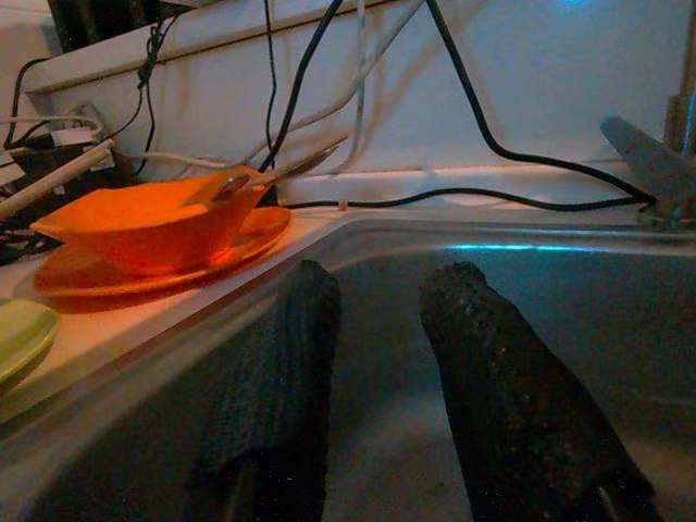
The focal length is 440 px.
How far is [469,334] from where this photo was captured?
7.6cm

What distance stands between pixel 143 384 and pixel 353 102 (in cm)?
33.5

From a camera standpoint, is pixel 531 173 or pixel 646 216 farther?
pixel 531 173

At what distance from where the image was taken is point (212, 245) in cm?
34.6

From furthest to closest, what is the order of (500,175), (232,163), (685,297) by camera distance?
(232,163), (500,175), (685,297)

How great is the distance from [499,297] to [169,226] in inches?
10.47

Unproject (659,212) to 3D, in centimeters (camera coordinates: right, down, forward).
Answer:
(22.0, -3.0, 30.6)

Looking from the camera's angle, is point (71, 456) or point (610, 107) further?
point (610, 107)

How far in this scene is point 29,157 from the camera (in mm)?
602

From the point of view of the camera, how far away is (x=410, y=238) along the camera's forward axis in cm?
37.2

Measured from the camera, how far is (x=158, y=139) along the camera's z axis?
62.6 centimetres

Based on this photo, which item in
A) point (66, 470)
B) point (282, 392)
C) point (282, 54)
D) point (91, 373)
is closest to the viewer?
point (282, 392)

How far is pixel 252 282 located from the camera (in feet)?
1.06

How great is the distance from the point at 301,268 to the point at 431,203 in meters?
0.35

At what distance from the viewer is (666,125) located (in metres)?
0.30

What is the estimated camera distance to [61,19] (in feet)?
2.30

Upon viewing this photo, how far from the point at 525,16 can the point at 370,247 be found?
0.22 meters

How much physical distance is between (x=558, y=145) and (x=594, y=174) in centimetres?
4.2

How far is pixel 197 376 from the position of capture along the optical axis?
0.24m

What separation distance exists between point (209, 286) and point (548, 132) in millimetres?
303

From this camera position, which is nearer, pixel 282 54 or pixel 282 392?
pixel 282 392

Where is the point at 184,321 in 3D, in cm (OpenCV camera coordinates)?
(-10.2, 4.2, 27.6)

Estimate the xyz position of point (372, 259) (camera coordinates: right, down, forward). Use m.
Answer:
(0.021, 0.003, 0.354)
